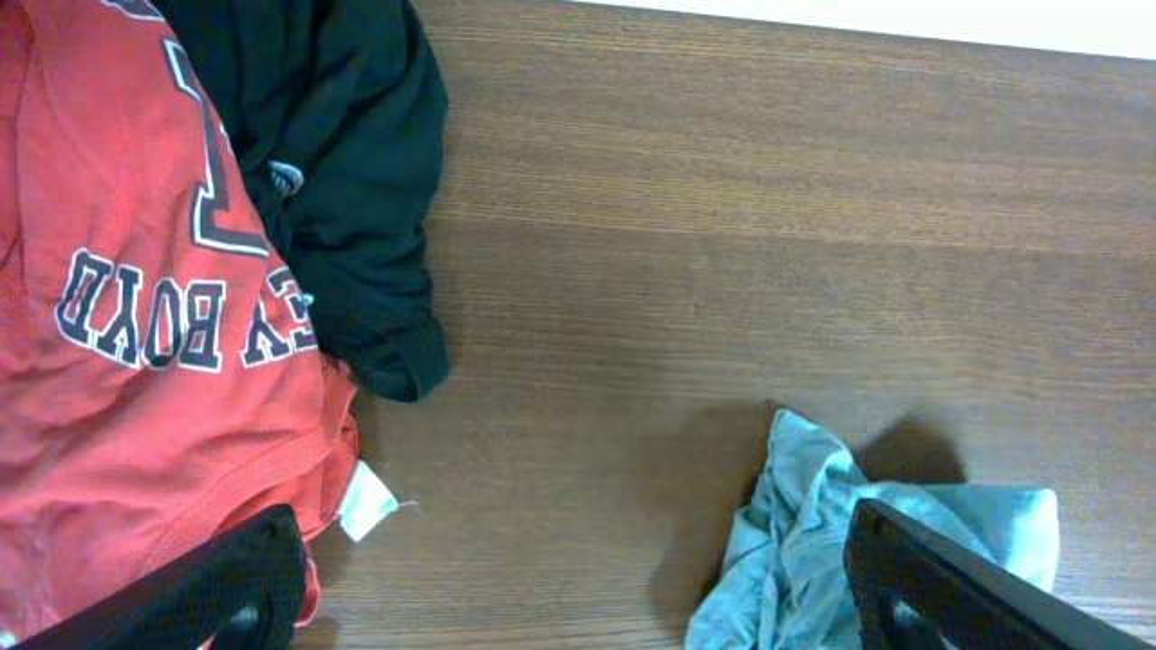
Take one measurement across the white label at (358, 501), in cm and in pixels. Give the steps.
Physical size ~ 2.8 cm
Edges: (347, 488), (378, 523)
Size in the image = sqrt((378 - 347)**2 + (523 - 488)**2) = 47 px
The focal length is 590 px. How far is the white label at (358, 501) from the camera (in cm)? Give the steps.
Distance from the camera = focal length * physical size / size in the image = 590 * 2.8 / 47 = 35.1 cm
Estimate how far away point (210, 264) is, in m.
0.28
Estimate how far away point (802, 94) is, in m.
0.40
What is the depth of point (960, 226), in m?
0.40
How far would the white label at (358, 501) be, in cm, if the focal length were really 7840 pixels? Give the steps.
Distance from the camera = focal length * physical size / size in the image = 7840 * 2.8 / 47 = 467.1 cm
